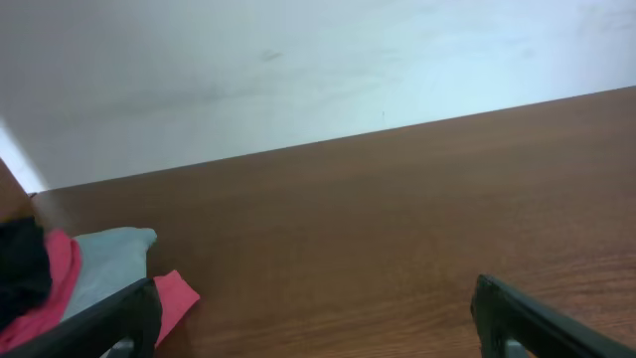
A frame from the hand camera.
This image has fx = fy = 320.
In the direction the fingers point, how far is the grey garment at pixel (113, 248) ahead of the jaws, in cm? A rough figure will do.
19cm
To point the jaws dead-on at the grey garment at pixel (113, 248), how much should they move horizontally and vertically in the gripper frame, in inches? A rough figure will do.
8in left and 5in down
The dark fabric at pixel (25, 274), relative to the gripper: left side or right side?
left
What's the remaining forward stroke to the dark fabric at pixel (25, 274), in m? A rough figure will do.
0.12m
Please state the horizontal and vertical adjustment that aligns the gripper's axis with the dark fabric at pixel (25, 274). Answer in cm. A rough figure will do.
23cm left and 11cm down
